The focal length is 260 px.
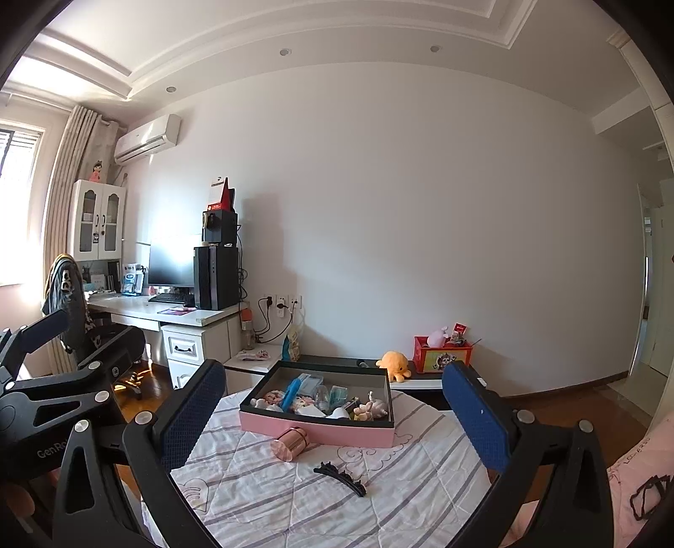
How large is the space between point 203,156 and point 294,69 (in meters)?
1.026

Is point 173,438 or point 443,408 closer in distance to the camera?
point 173,438

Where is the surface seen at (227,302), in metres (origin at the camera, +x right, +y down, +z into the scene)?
(-0.633, 0.083, 1.486)

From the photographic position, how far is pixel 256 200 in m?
1.641

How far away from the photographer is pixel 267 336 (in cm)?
167.9

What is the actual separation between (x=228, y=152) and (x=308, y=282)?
3.830 ft

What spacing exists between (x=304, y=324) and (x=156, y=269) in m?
1.194

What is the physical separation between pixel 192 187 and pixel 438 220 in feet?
5.935

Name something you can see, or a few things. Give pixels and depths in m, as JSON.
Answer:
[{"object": "black hair clip", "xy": [340, 479], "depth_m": 0.310}, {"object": "rose-gold canister", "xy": [290, 443], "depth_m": 0.358}]

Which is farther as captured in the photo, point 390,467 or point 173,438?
point 390,467

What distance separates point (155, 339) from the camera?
1933 mm

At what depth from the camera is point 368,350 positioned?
5.306 feet

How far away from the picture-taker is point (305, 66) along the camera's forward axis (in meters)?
1.510

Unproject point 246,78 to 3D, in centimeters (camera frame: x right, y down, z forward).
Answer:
(-73.2, -178.7, 157.9)

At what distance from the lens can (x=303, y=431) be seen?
0.391m

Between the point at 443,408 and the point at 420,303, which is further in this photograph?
the point at 420,303

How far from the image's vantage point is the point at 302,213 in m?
1.607

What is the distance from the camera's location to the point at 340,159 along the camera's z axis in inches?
61.05
